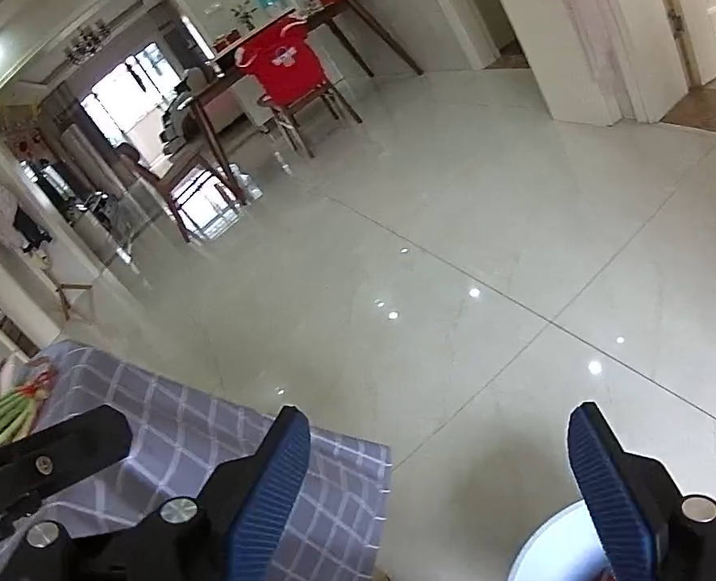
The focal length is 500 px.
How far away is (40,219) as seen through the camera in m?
3.741

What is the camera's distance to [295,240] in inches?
82.06

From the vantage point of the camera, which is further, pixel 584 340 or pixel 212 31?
pixel 212 31

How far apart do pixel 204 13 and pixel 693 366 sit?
14.728ft

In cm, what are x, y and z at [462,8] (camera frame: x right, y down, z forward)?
(50.1, -149.2, 228.9)

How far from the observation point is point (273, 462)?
3.75 inches

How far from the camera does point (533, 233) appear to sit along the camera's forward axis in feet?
4.111

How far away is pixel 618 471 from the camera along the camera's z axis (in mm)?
79

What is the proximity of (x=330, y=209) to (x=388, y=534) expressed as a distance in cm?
148.8

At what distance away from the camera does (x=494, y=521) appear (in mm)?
770

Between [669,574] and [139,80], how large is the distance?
18.600 ft

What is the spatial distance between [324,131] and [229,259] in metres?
1.235

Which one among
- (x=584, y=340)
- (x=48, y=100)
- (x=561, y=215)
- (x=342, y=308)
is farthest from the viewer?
(x=48, y=100)

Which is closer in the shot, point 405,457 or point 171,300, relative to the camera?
point 405,457

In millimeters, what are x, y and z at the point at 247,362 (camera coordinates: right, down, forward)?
(-369, 233, 1608)

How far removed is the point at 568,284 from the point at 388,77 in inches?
108.97

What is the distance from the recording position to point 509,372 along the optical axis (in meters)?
0.984

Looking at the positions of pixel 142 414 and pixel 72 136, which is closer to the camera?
pixel 142 414

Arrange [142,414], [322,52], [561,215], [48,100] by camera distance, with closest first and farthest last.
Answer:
1. [142,414]
2. [561,215]
3. [322,52]
4. [48,100]

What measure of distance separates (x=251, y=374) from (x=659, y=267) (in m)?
1.201

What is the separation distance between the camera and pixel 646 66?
1207mm

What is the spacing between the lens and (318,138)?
3082 millimetres

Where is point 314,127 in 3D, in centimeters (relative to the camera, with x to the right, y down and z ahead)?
(-32.3, -112.9, 335.8)
